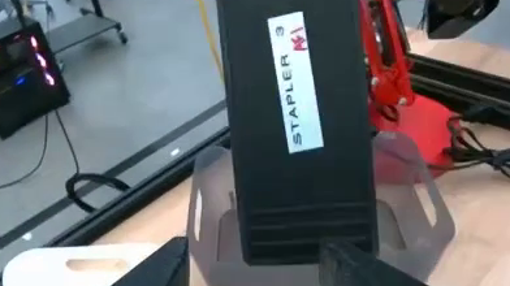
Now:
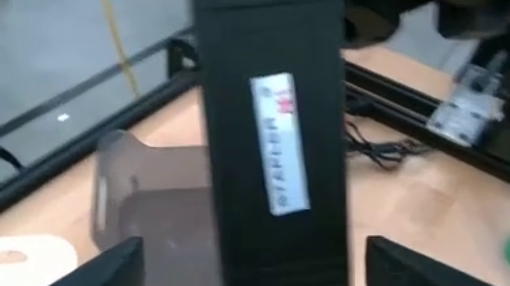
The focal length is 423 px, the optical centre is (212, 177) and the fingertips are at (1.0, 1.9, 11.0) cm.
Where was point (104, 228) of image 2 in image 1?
[199, 237]
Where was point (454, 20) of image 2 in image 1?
out of view
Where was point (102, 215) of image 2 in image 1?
[197, 225]
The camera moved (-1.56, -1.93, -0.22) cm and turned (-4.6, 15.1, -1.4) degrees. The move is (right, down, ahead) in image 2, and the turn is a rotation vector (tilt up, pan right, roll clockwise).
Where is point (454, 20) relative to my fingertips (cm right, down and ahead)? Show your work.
Same point in image 1: out of view, so can't triangulate
Depth ~ 16.0 cm
Right of the camera ~ 9.3 cm
Down from the camera ~ -6.0 cm
From the fingertips = (right, down, depth) - fingertips = (9.3, -6.0, 16.0) - (1.0, 1.9, 11.0) = (8.3, -7.9, 5.0) cm
Between the fingers? no
